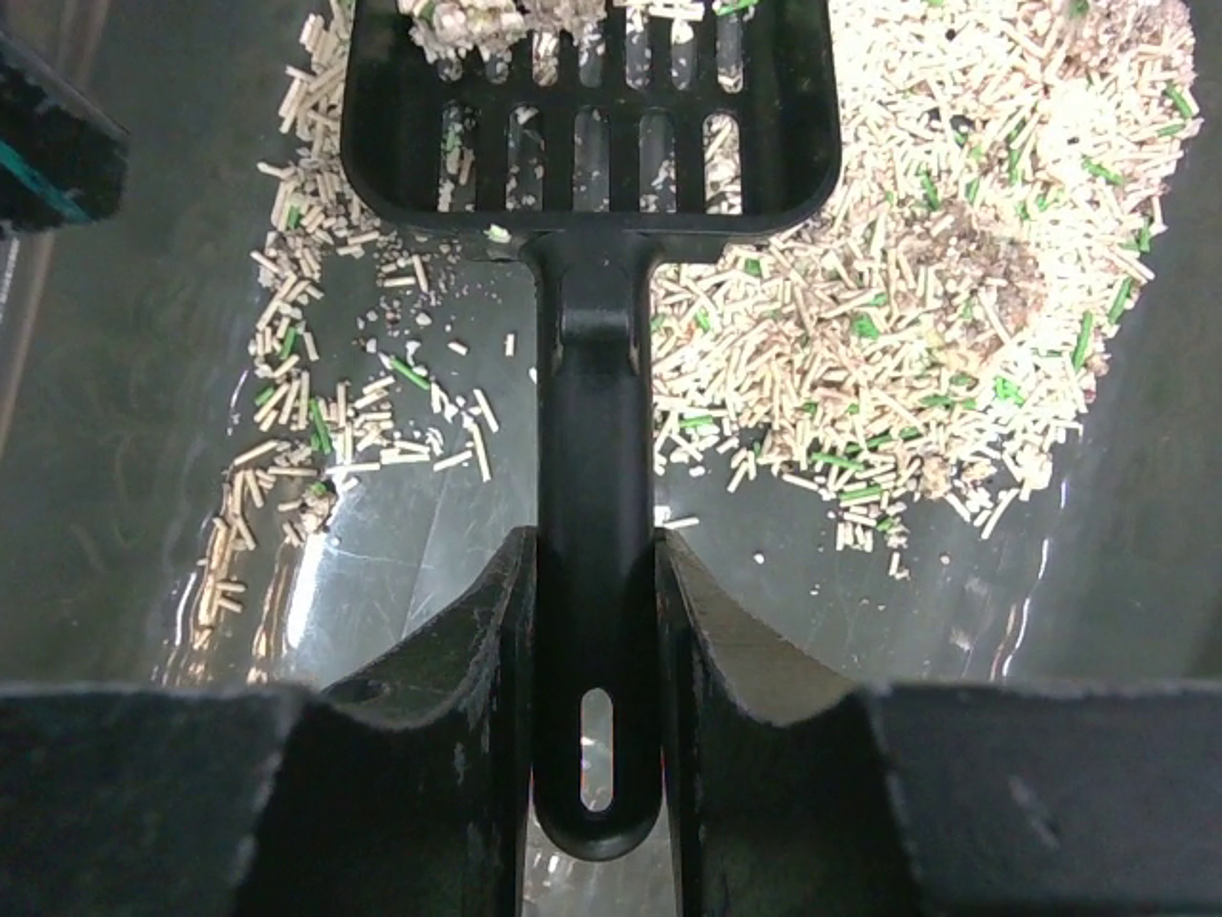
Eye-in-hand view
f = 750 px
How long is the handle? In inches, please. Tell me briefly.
The longest measurement of the handle is around 4 inches.
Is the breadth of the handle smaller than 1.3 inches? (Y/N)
Y
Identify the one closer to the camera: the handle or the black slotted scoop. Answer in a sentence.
Of the handle and the black slotted scoop, the one in front from the camera's view is the handle.
